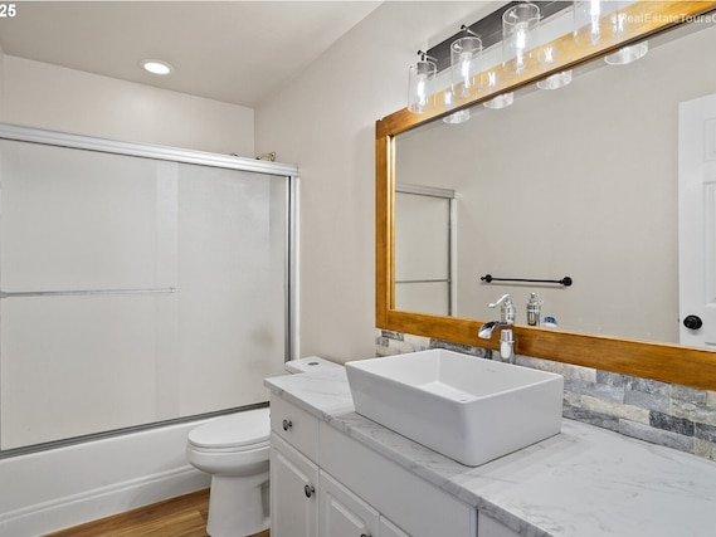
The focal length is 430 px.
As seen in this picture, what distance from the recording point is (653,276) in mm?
1069

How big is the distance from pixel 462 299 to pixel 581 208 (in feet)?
1.70

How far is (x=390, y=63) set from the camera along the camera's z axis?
6.38 feet

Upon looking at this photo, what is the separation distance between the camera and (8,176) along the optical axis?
6.65 feet

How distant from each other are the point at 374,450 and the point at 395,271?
0.93 meters

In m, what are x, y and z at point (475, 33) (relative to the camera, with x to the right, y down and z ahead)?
(0.41, -0.83, 1.51)

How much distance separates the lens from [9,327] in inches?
79.7

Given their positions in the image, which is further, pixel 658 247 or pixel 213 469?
pixel 213 469

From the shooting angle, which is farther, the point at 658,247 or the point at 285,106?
the point at 285,106

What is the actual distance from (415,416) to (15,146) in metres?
2.22

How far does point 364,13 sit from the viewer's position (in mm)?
2072

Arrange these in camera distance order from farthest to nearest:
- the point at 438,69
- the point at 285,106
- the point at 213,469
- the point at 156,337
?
the point at 285,106 > the point at 156,337 > the point at 213,469 > the point at 438,69

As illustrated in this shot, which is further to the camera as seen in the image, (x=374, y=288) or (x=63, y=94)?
(x=63, y=94)

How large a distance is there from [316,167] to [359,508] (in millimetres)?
1863

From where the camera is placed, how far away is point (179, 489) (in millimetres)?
2404

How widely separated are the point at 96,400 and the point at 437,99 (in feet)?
7.25

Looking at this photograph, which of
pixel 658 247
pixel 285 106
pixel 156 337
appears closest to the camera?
pixel 658 247

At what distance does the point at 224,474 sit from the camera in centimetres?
198

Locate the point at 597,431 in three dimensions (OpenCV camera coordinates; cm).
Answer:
(63, 43, 112)

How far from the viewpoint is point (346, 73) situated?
223 centimetres

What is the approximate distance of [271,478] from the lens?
5.61ft

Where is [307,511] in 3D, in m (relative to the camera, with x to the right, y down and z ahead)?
(-0.17, 0.81, 1.43)

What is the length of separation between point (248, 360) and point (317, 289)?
0.64 metres
